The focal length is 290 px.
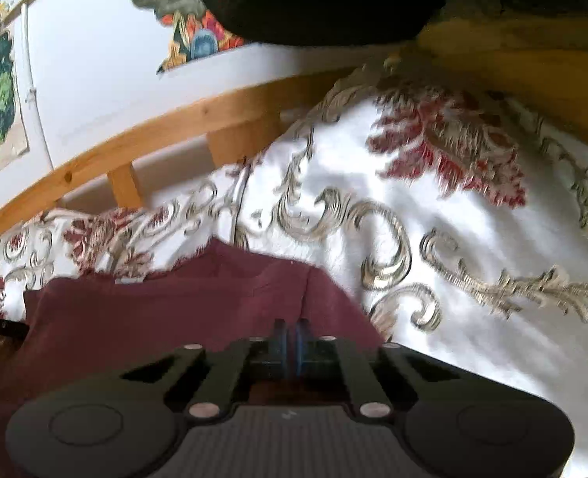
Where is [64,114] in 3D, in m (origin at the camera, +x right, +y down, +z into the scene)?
(-0.463, -0.263, 0.413)

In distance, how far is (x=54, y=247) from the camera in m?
0.38

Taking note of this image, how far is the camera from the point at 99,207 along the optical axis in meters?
0.46

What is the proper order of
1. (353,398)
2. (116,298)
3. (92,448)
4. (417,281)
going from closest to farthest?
(92,448), (353,398), (417,281), (116,298)

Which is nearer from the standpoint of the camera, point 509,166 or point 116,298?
point 509,166

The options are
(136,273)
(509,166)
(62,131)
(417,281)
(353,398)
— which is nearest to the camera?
(353,398)

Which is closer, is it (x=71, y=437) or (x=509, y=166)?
(x=71, y=437)

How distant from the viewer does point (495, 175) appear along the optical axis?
7.41 inches

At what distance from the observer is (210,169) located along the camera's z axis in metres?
0.46

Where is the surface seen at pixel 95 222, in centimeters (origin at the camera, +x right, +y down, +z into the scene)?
(-35.0, -3.4, 42.9)

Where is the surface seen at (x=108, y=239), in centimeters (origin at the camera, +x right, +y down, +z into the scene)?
(-29.2, -0.3, 39.2)

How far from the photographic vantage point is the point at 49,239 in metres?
0.38

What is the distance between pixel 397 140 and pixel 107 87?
52.1cm

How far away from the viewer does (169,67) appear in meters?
0.42

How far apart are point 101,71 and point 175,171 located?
0.27m

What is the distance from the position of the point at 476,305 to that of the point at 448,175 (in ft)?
0.34

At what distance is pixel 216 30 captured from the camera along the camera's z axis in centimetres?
40.9

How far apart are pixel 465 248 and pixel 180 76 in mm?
506

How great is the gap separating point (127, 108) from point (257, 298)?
0.47 metres

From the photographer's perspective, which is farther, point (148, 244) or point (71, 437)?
point (148, 244)

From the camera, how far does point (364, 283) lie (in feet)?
0.60

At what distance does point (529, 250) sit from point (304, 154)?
23.6cm

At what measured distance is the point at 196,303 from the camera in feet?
0.70
